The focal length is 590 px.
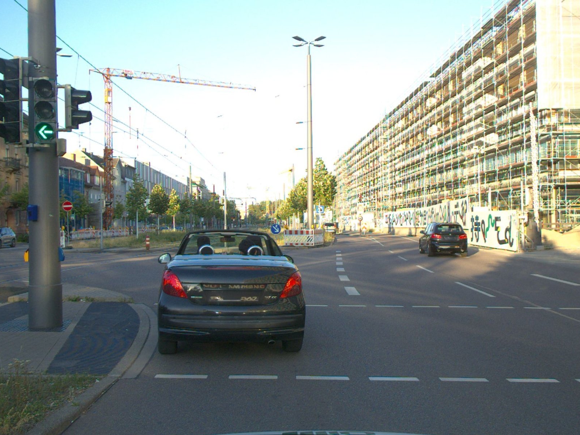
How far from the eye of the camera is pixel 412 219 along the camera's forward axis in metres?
69.3

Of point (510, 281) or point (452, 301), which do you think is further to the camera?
point (510, 281)

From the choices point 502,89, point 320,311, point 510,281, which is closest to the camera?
point 320,311

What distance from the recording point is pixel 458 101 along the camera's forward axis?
231ft

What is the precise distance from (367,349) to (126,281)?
10074 mm

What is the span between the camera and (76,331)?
8.07 meters

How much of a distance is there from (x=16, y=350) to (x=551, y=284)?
12.9 metres

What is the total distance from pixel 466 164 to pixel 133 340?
6755 cm

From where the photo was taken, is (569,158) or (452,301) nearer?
(452,301)

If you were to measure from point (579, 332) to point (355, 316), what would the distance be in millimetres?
3325

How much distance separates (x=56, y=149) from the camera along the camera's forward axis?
8.16 metres

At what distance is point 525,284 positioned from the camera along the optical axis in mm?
15257

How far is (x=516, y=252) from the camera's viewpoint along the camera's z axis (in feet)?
99.0

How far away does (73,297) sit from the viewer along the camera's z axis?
10.9 meters

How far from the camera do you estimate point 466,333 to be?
27.2 ft

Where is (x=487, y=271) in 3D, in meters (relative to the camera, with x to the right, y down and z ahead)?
(6.52, 1.69, 19.23)

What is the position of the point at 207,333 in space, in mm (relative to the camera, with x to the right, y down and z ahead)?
(-844, 1131, 5996)

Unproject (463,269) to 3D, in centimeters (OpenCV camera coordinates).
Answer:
(594, 169, 1997)

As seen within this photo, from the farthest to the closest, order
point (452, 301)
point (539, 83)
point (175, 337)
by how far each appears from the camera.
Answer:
point (539, 83), point (452, 301), point (175, 337)

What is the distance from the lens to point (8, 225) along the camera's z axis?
239 ft

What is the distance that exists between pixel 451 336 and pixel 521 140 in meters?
47.9

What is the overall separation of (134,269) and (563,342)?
594 inches

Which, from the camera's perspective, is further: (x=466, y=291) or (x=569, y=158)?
(x=569, y=158)
